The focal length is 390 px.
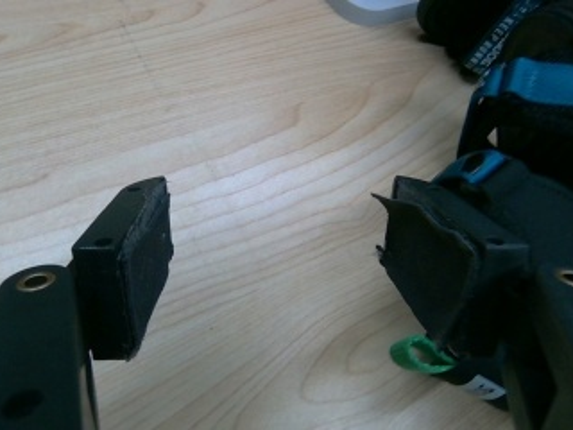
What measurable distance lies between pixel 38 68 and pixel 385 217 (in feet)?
0.63

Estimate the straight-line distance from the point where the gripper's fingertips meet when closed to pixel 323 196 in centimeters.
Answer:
9.0

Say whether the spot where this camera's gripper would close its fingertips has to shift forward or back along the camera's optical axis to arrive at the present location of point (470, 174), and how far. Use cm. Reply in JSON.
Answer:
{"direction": "forward", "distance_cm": 3.4}

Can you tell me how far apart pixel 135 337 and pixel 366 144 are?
17.3 centimetres

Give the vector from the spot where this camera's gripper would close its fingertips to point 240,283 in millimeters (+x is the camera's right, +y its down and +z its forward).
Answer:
(-15, 34, 55)

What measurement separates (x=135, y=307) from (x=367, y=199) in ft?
0.48

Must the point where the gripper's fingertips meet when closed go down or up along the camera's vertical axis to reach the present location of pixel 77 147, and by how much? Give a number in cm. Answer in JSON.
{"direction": "up", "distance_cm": 2.7}

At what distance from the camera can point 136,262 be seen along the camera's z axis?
7.8cm

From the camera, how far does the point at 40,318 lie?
6.0 cm

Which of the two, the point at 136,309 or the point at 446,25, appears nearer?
the point at 136,309

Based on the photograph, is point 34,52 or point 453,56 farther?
point 453,56

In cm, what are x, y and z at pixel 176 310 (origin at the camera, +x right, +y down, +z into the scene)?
(-4.4, 3.8, 15.0)

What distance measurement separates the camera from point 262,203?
7.24 inches

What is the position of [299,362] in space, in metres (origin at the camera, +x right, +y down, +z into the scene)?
(0.005, 0.058, 0.154)

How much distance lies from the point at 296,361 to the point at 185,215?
0.253ft

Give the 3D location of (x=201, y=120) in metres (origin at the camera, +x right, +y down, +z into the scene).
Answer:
(-0.044, -0.049, 0.198)

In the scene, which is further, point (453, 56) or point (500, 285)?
point (453, 56)

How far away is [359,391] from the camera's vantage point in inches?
6.08

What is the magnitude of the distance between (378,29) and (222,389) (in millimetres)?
249

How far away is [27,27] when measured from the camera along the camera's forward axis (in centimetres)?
19.9

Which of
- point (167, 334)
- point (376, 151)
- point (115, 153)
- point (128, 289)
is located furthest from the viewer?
point (376, 151)

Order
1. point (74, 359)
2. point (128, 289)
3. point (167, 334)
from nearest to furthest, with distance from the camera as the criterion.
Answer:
point (74, 359)
point (128, 289)
point (167, 334)

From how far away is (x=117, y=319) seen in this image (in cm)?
7.5

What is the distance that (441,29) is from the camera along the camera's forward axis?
272 millimetres

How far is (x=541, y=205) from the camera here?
12.9cm

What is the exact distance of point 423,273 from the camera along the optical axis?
9.2 centimetres

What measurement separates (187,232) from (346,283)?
0.07 m
